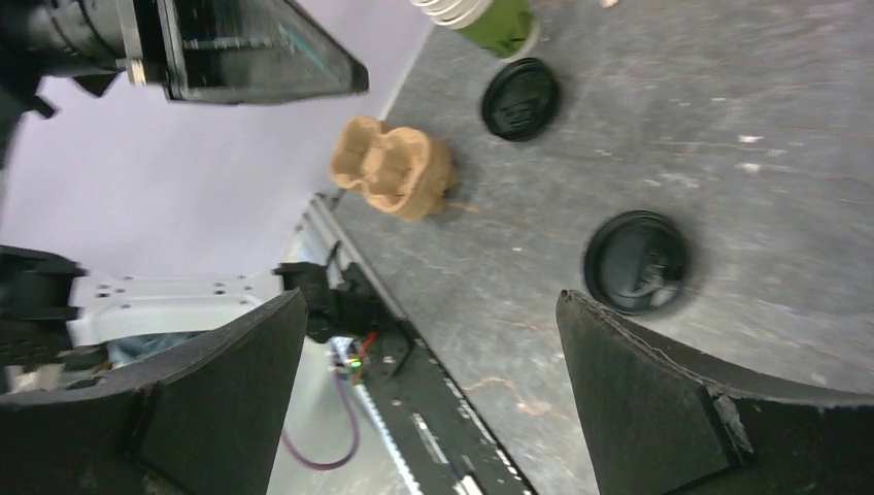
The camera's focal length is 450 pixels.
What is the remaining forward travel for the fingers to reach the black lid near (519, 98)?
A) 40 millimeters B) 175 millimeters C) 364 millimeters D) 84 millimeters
C
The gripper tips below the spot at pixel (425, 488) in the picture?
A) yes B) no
B
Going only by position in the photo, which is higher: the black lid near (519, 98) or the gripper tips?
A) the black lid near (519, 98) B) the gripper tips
A
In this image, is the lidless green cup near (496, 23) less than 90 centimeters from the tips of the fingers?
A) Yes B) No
A
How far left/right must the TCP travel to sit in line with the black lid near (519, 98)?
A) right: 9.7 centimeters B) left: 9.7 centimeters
A
